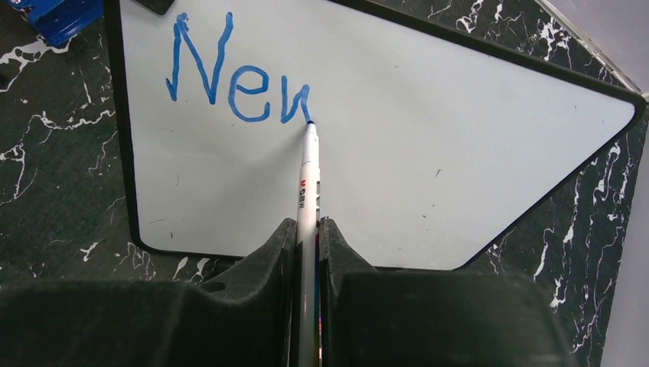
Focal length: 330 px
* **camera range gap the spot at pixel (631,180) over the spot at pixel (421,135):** 31.6 centimetres
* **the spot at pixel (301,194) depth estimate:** 14.9 centimetres
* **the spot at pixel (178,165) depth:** 19.4 centimetres
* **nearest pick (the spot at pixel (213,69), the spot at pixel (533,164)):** the spot at pixel (213,69)
